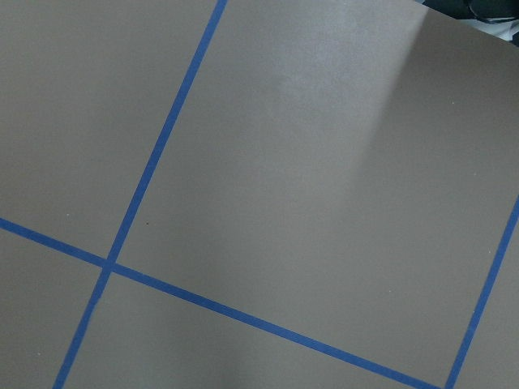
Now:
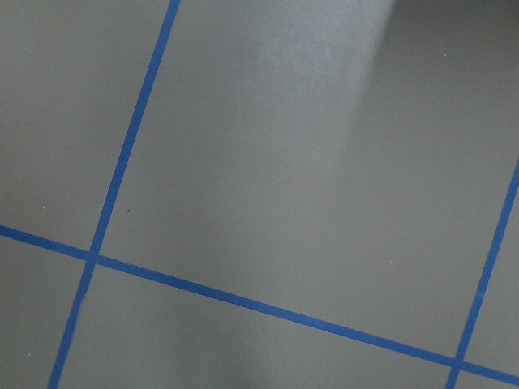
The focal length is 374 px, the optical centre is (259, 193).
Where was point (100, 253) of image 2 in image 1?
[117, 261]
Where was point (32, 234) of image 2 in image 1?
[53, 238]
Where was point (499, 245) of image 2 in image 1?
[493, 283]
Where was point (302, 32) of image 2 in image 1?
[323, 70]
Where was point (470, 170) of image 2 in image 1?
[470, 211]
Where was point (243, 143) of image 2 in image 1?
[260, 169]
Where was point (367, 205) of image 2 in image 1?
[372, 236]
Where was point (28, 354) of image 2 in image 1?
[38, 353]
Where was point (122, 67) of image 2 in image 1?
[154, 89]
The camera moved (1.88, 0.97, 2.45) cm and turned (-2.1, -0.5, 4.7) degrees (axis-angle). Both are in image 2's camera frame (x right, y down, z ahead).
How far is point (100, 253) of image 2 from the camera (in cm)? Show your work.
In image 1: (117, 261)
Lens distortion: small
With the camera's turn undone = (117, 261) rotated by (2.1, 0.5, -4.7) degrees = (127, 258)
Disparity in x = 127 − 100 = 27 px
Pixels from centre = 127 − 259 = -132 px
Depth = (focal length × move right − pixels from centre × move ahead) / disparity = (374 × 1.88 − (-132) × 2.45) / 27 = (703.12 − (-323.4)) / 27 = 1026.52 / 27 = 38.0 cm
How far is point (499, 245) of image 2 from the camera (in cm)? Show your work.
In image 1: (493, 283)
Lens distortion: small
With the camera's turn undone = (493, 283) rotated by (2.1, 0.5, -4.7) degrees = (502, 250)
Disparity in y = 250 − 245 = 5 px, too small to triangulate
Estimated depth ≈ 39.9 cm
